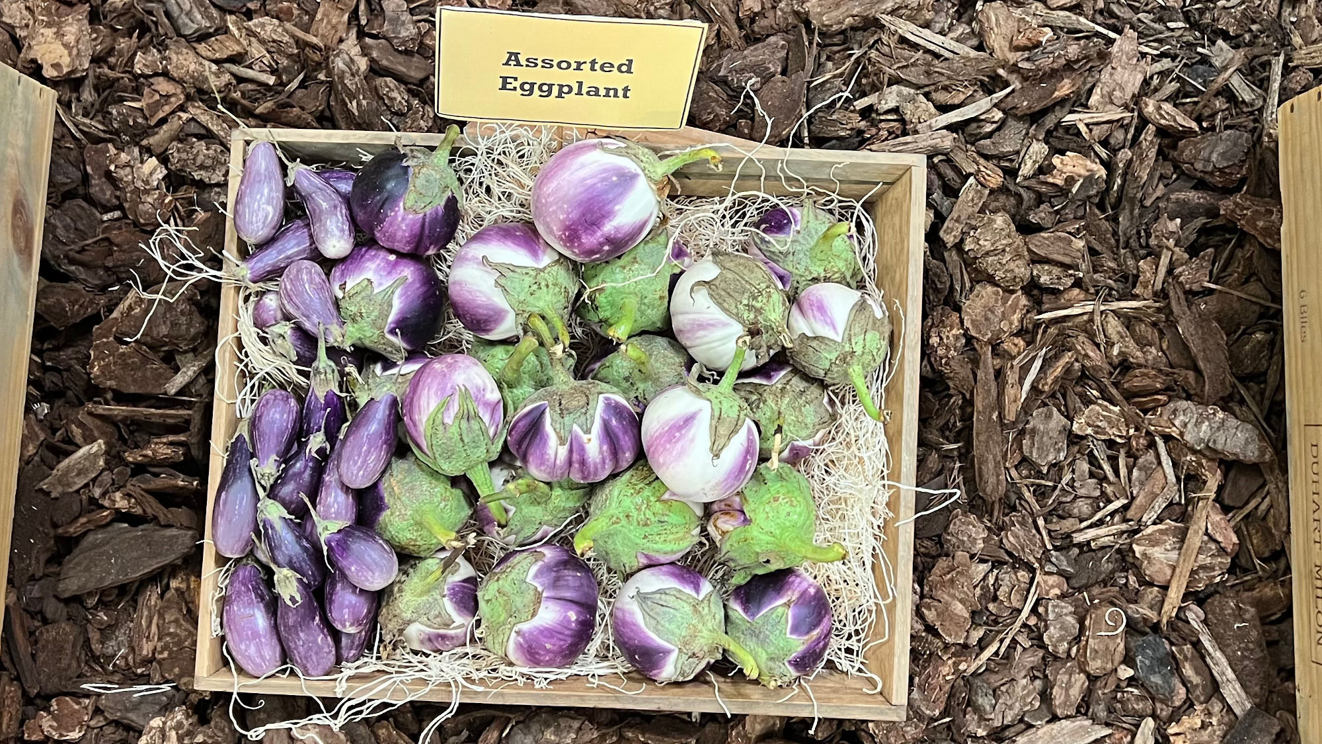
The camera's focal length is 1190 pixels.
The depth of the purple eggplant located at (408,198) is 0.826 m.
From the lens, the wooden crate located at (903,426) is about 0.861 m away.
The spot at (474,288) has a depth from the camera of 0.820 m.
